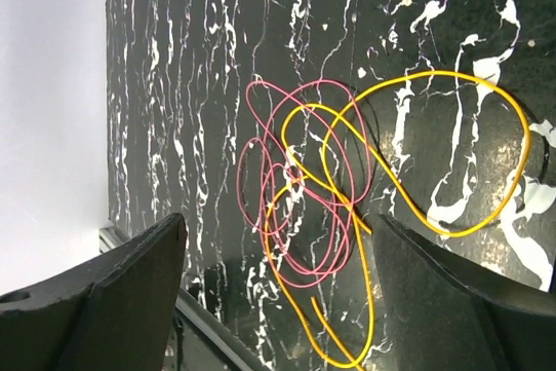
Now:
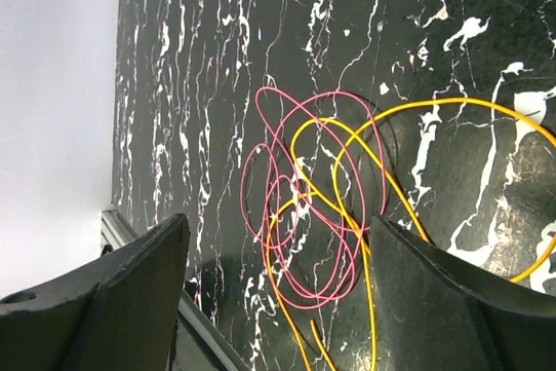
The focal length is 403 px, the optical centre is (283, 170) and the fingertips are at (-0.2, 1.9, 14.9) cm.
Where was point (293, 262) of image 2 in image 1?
[292, 245]
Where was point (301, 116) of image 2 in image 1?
[288, 107]
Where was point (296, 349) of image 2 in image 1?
[300, 328]
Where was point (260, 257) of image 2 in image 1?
[259, 246]
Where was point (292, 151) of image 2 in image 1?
[283, 140]
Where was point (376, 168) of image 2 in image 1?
[361, 144]
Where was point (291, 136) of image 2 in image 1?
[281, 126]
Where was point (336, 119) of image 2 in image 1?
[322, 104]
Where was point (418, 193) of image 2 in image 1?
[399, 162]
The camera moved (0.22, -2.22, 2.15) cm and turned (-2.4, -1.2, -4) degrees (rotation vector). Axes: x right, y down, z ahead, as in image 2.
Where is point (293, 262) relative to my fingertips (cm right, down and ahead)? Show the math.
In image 1: (292, 245)
Lens distortion: small
With the camera's turn undone = (292, 245) rotated by (2.4, 1.2, 4) degrees = (296, 228)
Parallax in y = 228 - 262 = -34 px
Pixels from centre = 228 - 170 = 58 px
Depth = (focal length * move down - pixels from centre * move ahead) / parallax = (403 * (-2.22) - 58 * 2.15) / (-34) = (-894.66 - 124.7) / (-34) = -1019.36 / (-34) = 30.0 cm
Right of the camera = (x - centre x) * depth / focal length = (293 - 283) * 30.0 / 403 = 0.7 cm
Down from the camera = (y - centre y) * depth / focal length = (262 - 170) * 30.0 / 403 = 6.8 cm
From the fingertips = (right, down, depth) - fingertips = (0.7, 6.8, 30.0) - (-0.2, 1.9, 14.9) = (0.9, 4.9, 15.1) cm
Would closing now pinch that exact spot? no
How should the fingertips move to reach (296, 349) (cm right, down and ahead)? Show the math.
In image 1: (300, 328)
Lens distortion: small
With the camera's turn undone = (300, 328) rotated by (2.4, 1.2, 4) degrees = (298, 310)
Parallax in y = 310 - 349 = -39 px
Pixels from centre = 310 - 170 = 140 px
Depth = (focal length * move down - pixels from centre * move ahead) / parallax = (403 * (-2.22) - 140 * 2.15) / (-39) = (-894.66 - 301) / (-39) = -1195.66 / (-39) = 30.7 cm
Right of the camera = (x - centre x) * depth / focal length = (296 - 283) * 30.7 / 403 = 1.0 cm
Down from the camera = (y - centre y) * depth / focal length = (349 - 170) * 30.7 / 403 = 13.6 cm
From the fingertips = (right, down, depth) - fingertips = (1.0, 13.6, 30.7) - (-0.2, 1.9, 14.9) = (1.2, 11.7, 15.8) cm
Would closing now pinch that exact spot? no
